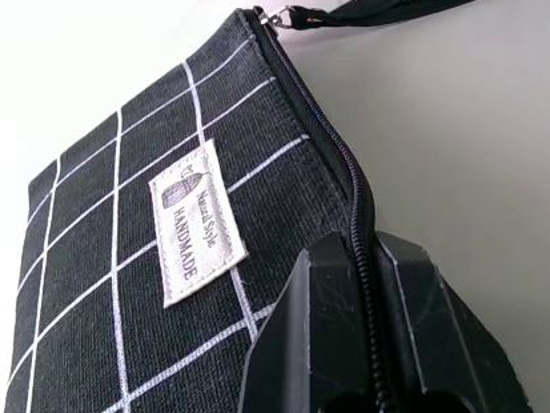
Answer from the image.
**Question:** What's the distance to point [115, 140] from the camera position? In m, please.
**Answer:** Point [115, 140] sits about 0.20 m away.

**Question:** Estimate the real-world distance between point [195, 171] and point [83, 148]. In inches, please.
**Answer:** Just about 3 in.

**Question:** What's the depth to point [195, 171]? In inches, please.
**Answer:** About 6 in.

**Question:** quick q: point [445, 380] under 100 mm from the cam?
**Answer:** Yep.

